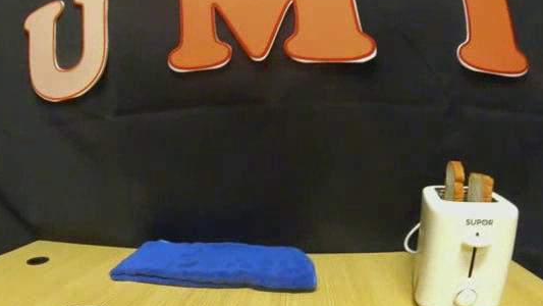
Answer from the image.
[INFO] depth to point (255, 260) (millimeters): 528
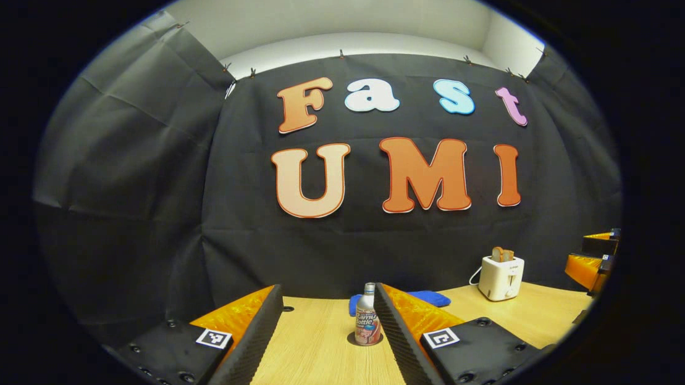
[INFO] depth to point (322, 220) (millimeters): 593
